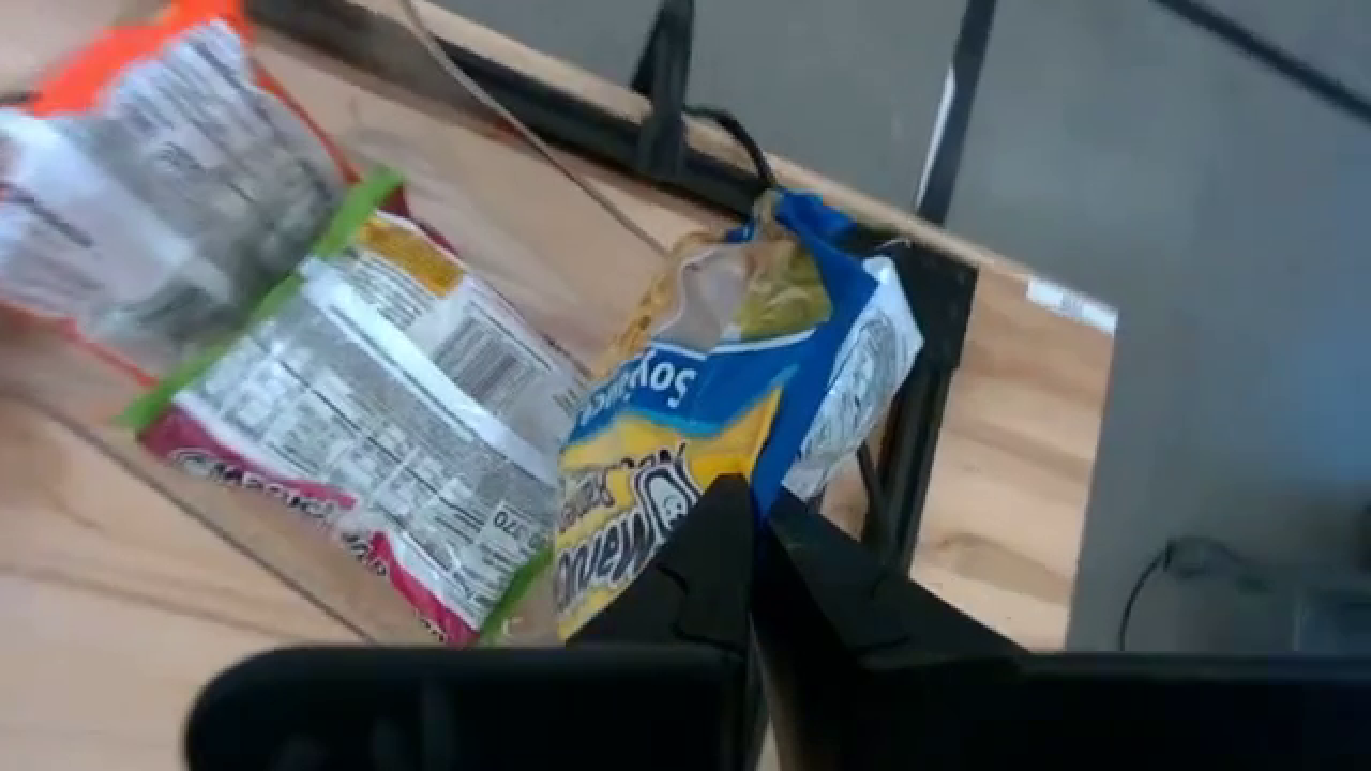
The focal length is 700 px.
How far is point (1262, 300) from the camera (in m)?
1.652
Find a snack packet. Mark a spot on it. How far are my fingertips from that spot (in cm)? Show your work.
Where the fingertips would meet: pixel (753, 508), depth: about 10.9 cm
Snack packet: pixel (354, 414), depth: about 22.1 cm
Ahead = object depth - fingertip depth = 22.1 - 10.9 = 11.2 cm
Right of the fingertips: about -11.6 cm
Down from the fingertips: about -1.1 cm
Straight-line distance = sqrt(ahead^2 + right^2 + down^2) = sqrt(11.2^2 + (-11.6)^2 + (-1.1)^2) = 16.2 cm
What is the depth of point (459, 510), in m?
0.230
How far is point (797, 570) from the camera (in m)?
0.073
